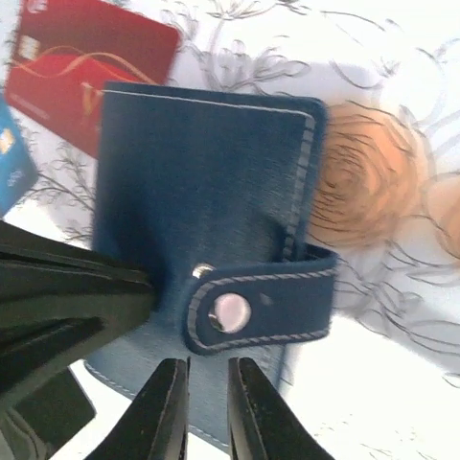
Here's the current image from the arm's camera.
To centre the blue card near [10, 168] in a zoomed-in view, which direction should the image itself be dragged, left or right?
right
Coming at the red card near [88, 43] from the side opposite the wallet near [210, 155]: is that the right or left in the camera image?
left
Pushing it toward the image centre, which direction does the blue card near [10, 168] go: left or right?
right
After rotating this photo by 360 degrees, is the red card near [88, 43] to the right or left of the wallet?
left
